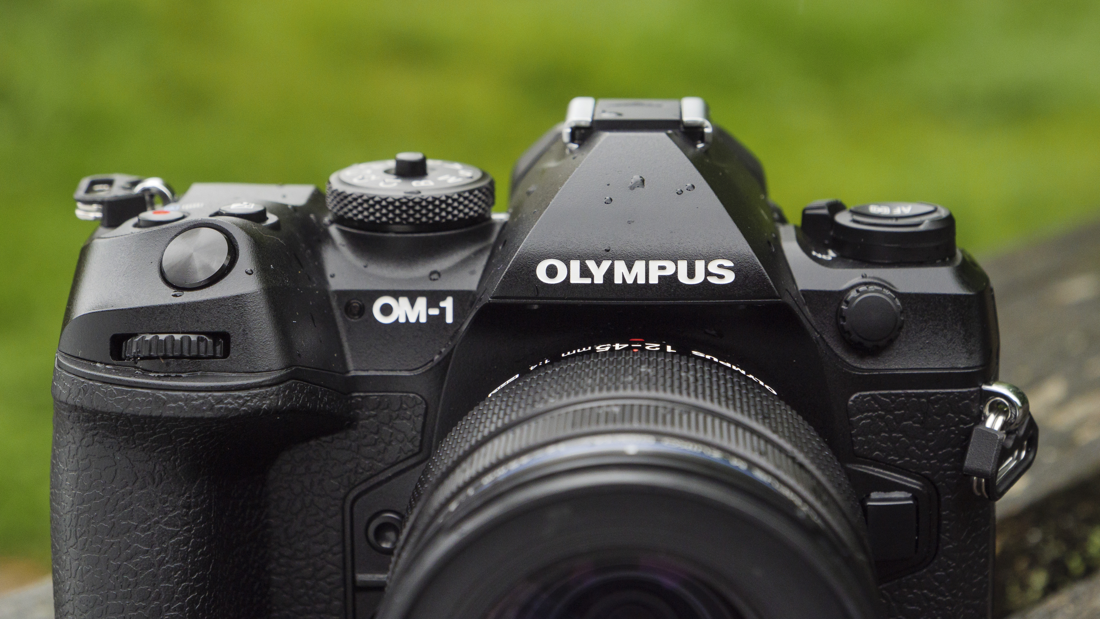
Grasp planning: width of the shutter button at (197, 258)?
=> 1.0 cm
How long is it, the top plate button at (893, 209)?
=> 1.2 cm
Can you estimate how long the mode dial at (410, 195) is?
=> 2.5 cm
